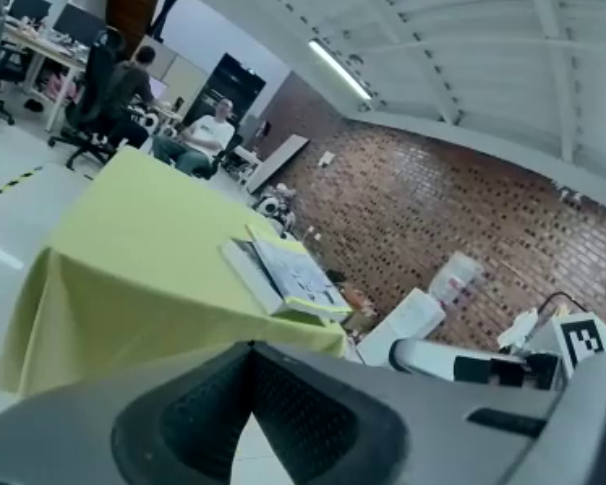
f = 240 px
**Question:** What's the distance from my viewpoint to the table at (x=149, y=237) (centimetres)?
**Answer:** Roughly 36.3 centimetres.

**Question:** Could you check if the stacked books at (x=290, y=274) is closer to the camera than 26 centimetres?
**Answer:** No.

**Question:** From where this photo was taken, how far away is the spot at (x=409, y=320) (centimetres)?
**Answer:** Roughly 220.6 centimetres.

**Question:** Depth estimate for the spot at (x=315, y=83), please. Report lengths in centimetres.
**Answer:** Roughly 404.5 centimetres.

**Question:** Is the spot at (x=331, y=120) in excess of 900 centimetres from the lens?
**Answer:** No.

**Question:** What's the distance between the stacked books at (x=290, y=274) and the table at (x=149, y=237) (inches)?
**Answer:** Roughly 11.4 inches.

